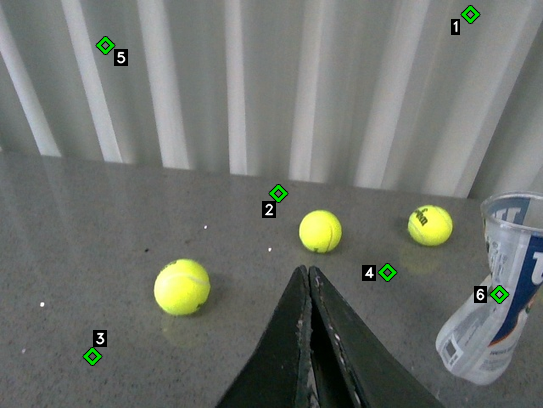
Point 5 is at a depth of 633 mm.
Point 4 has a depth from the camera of 518 mm.
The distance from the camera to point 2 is 709 mm.
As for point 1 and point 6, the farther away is point 1.
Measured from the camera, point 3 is 371 mm away.
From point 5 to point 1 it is 648 mm.
